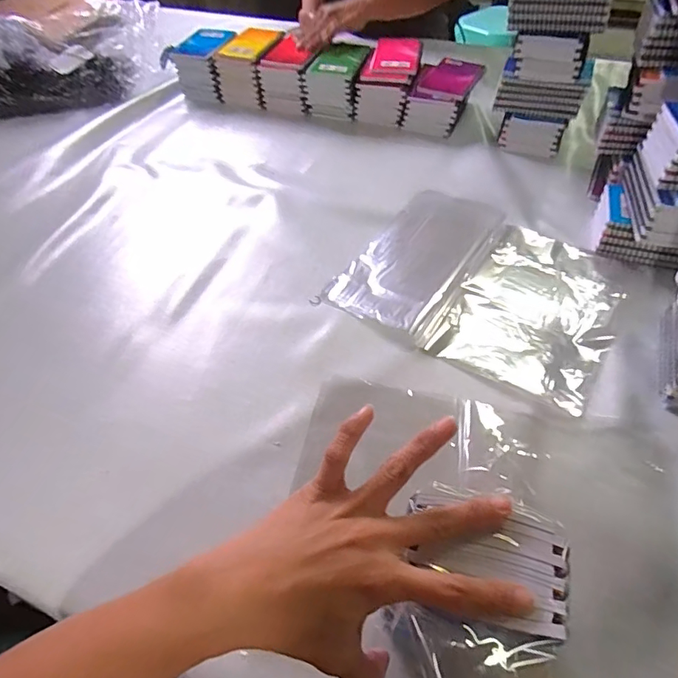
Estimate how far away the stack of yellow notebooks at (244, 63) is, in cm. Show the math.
Opposite edges: (249, 27), (249, 110)
Real size ≈ 16.3 cm
Size in pixels = 110 − 27 = 83 px
Focal length ≈ 460 px
Depth = focal length × real size ÷ size in pixels = 460 × 16.3 ÷ 83 = 90.3 cm
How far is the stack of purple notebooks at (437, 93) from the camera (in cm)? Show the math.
Opposite edges: (457, 59), (416, 135)
Real size ≈ 15.3 cm
Size in pixels = √((457 − 416)² + (135 − 59)²) = 86 px
Depth = focal length × real size ÷ size in pixels = 460 × 15.3 ÷ 86 = 81.8 cm
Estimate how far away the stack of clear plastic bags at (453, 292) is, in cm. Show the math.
Opposite edges: (371, 242), (609, 351)
Real size ≈ 31.6 cm
Size in pixels = √((609 − 371)² + (351 − 242)²) = 262 px
Depth = focal length × real size ÷ size in pixels = 460 × 31.6 ÷ 262 = 55.5 cm
